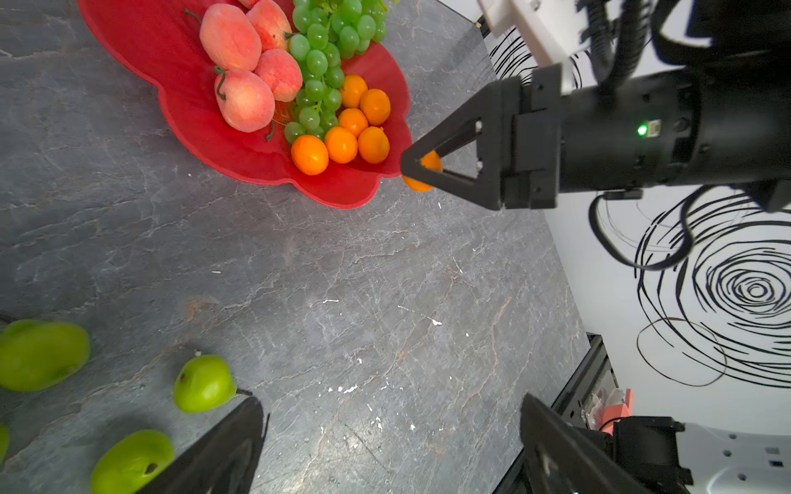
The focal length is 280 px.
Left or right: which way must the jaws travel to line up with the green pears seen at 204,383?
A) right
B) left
B
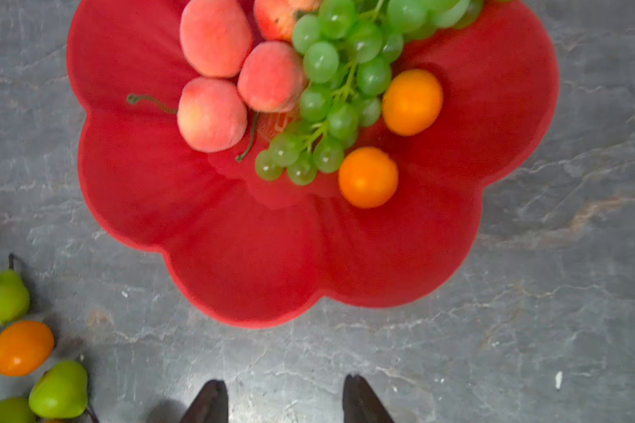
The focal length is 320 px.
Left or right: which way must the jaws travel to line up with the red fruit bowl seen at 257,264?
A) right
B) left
B
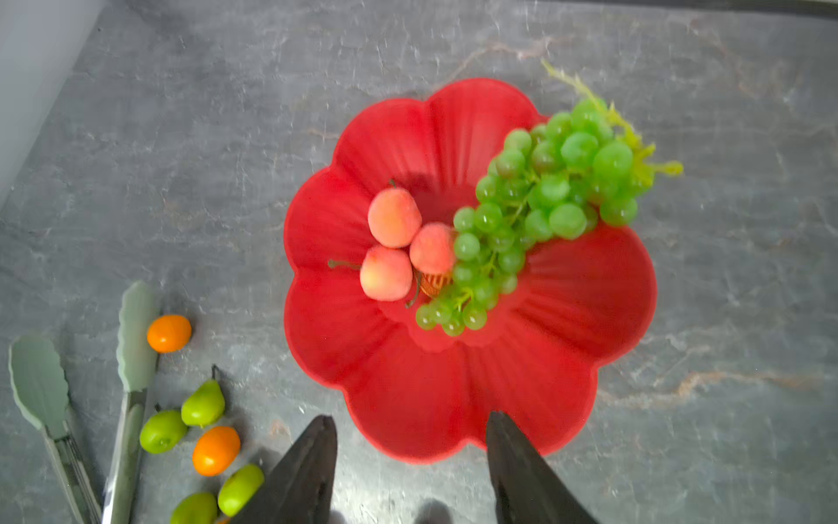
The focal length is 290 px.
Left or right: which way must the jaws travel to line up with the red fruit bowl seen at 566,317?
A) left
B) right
B
